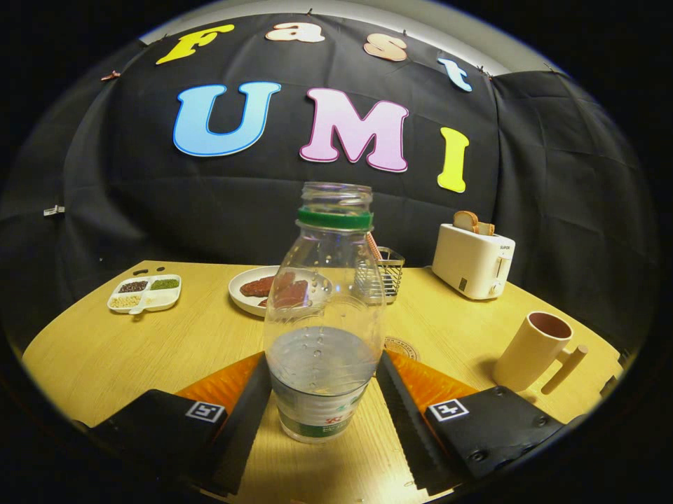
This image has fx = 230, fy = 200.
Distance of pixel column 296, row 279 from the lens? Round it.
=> 4 inches
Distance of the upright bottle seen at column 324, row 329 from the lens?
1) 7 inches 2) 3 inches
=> 2
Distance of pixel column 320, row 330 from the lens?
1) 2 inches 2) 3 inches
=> 2
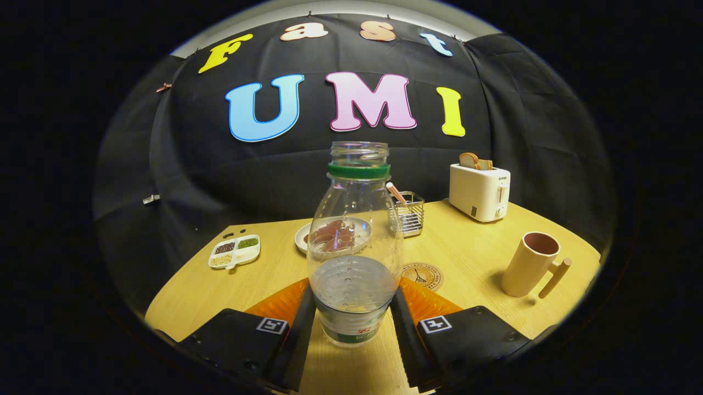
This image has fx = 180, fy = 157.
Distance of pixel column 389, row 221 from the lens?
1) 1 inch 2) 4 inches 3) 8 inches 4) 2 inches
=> 2
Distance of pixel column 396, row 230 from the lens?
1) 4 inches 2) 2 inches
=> 1
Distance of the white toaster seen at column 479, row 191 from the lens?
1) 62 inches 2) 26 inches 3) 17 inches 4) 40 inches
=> 3
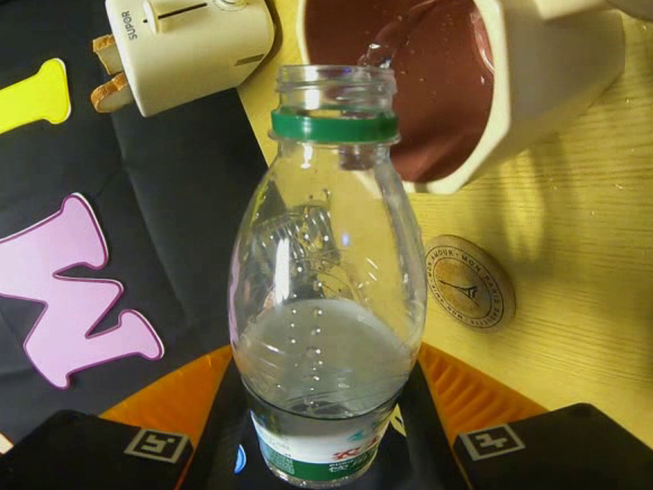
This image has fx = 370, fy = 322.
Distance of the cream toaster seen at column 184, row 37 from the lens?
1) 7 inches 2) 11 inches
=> 2
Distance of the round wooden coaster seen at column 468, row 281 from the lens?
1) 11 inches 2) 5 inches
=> 1
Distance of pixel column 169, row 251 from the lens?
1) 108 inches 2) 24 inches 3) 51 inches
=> 2
